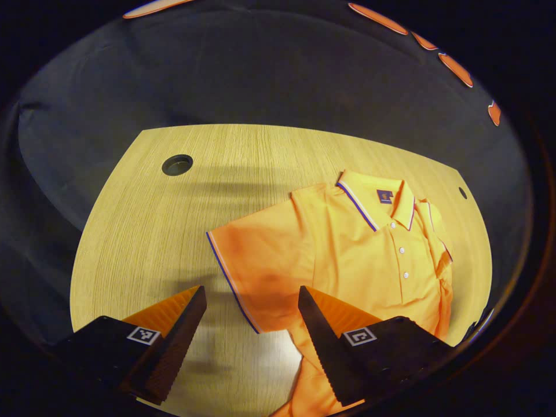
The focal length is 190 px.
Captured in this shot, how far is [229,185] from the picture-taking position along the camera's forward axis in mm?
258

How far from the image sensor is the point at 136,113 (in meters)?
0.258

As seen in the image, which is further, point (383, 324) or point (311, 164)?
point (311, 164)

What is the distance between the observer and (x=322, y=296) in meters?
0.128

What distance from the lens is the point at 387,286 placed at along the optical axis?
7.85 inches

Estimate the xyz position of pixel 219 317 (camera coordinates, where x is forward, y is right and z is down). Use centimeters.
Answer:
(16.2, -5.9, 13.5)

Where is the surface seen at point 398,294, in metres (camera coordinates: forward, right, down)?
(0.195, 0.177, 0.133)

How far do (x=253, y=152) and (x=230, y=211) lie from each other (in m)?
0.133

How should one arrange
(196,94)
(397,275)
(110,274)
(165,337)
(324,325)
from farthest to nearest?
(196,94)
(397,275)
(110,274)
(324,325)
(165,337)

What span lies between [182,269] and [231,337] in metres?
0.107

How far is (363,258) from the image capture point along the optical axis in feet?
0.738

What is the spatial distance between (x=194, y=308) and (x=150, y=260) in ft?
0.398

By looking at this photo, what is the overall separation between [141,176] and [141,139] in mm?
136

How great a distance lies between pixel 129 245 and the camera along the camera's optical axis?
0.593 feet

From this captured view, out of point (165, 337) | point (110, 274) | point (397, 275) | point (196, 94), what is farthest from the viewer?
point (196, 94)

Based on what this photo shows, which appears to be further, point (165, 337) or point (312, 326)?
point (312, 326)

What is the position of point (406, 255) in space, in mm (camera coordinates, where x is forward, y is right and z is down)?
(234, 208, 80)

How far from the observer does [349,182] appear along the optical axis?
11.84 inches

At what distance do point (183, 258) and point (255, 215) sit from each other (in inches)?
4.27

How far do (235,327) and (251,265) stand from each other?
0.085 meters

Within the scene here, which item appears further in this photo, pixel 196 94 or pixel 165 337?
pixel 196 94

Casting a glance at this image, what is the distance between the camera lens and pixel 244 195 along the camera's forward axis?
9.91 inches

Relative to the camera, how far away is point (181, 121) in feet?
1.052
